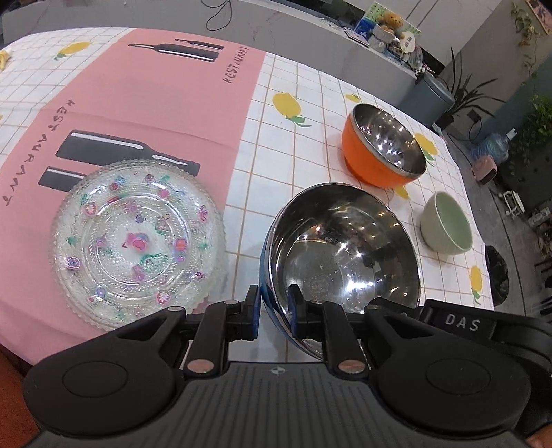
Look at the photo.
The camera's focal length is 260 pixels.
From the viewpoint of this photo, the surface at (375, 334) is 3 in away.
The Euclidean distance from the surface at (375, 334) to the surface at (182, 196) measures 8 in.
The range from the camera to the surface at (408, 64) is 51 in.
